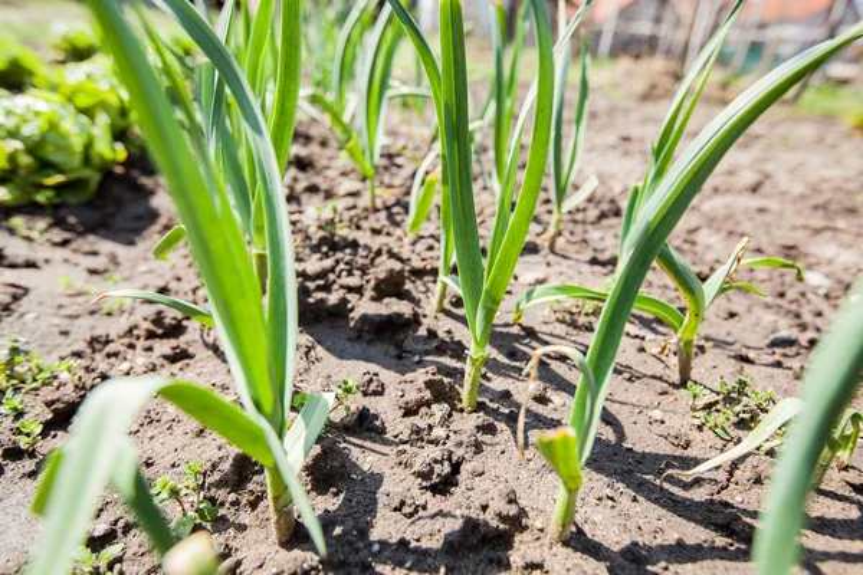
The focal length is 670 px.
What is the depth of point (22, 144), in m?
0.76
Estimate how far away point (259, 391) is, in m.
0.31
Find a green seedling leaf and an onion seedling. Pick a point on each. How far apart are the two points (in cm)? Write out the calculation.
Green seedling leaf: at (596, 296), depth ≈ 41.7 cm
Onion seedling: at (666, 309), depth ≈ 44.4 cm
Offset across the image ≈ 5.4 cm
Depth offset = 44.4 − 41.7 = 2.7 cm
Straight-line distance = √(offset across the image² + depth offset²) = √(5.4² + 2.7²) = 6.0 cm
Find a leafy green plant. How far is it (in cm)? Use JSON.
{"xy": [92, 91], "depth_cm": 90.7}
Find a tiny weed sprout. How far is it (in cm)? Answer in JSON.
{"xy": [186, 500], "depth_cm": 39.8}
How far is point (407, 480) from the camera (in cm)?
40.2
